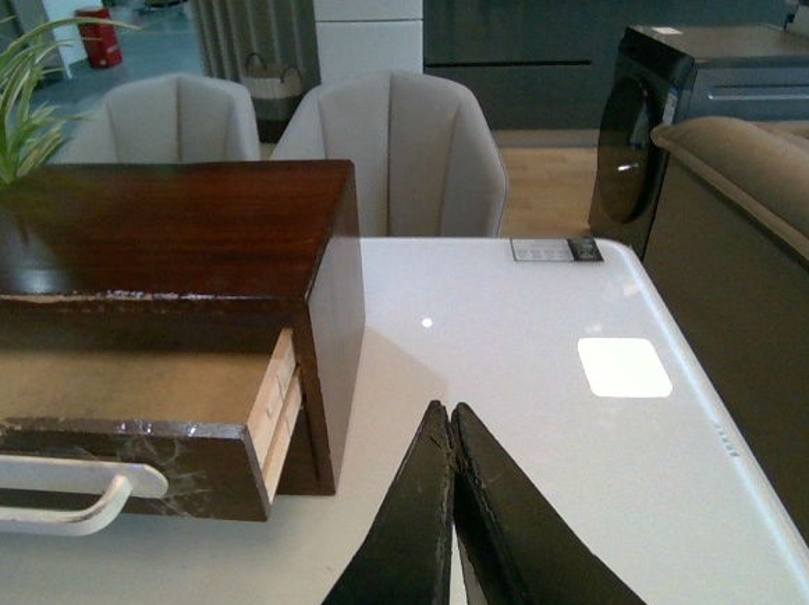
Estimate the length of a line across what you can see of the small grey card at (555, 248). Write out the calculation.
Physical size ≈ 13.5 cm
Edges: (513, 248), (598, 248)
Size in the image = 598 - 513 = 85 px
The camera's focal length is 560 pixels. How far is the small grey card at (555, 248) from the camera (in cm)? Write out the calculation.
Distance from the camera = focal length · physical size / size in the image = 560 · 13.5 / 85 = 88.9 cm
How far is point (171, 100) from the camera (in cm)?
121.5
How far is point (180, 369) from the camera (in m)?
0.441
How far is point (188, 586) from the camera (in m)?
0.428
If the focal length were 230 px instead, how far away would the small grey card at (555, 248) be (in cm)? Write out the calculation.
Distance from the camera = focal length · physical size / size in the image = 230 · 13.5 / 85 = 36.5 cm
